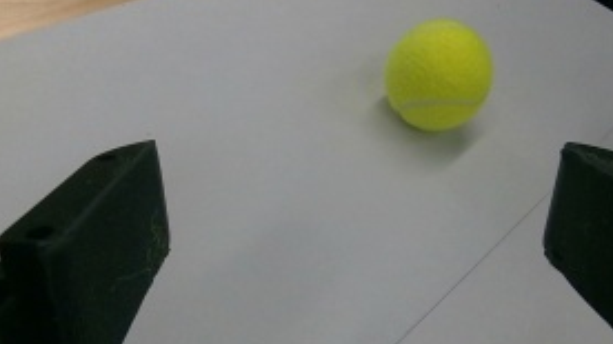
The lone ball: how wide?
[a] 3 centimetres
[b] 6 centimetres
b
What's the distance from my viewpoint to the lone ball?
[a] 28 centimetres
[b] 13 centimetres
a
